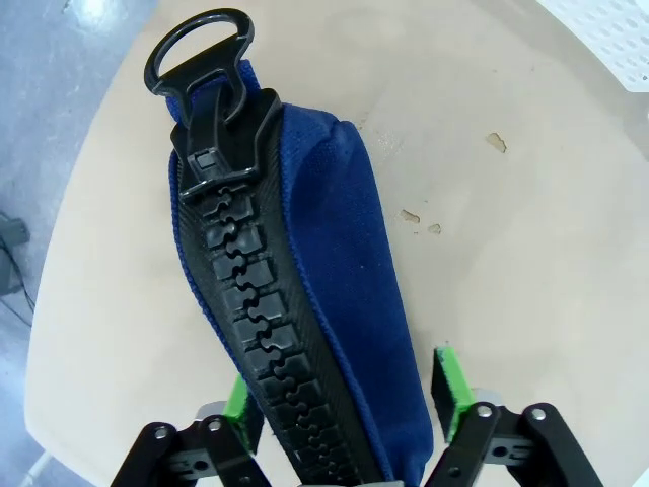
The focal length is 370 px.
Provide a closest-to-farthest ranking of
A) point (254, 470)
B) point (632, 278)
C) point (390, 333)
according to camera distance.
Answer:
point (254, 470), point (390, 333), point (632, 278)

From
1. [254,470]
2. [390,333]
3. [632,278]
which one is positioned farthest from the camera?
[632,278]

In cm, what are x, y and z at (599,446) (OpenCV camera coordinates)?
(23.8, 17.1, 21.4)

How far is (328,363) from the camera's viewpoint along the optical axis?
9.0 cm

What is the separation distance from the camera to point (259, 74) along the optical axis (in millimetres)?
159

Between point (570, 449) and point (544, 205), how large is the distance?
13.5 cm

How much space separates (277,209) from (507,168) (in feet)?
0.446

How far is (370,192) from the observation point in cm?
15.6

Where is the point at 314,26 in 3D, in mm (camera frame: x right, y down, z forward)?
(-4, -105, 153)

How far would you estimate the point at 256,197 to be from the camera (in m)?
0.086

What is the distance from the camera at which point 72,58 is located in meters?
0.940

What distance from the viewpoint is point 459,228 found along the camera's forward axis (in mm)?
174

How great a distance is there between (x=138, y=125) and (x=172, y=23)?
0.183 ft

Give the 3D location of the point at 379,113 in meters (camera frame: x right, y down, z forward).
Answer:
(0.027, -0.063, 0.163)

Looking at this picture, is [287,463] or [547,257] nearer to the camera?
[547,257]

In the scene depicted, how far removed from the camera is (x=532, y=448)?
0.085 metres

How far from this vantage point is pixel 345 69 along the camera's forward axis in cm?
15.8

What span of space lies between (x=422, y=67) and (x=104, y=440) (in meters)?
0.315

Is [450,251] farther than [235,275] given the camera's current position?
Yes

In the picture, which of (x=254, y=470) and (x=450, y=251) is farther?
(x=450, y=251)

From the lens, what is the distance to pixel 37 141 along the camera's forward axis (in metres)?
1.005

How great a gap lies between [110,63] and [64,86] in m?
0.207

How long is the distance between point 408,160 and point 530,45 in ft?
0.322
